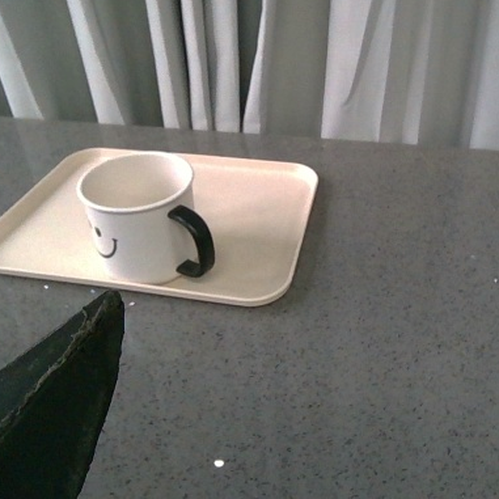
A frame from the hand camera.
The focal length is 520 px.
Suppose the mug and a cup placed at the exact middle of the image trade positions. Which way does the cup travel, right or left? Left.
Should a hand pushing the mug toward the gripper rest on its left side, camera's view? Yes.
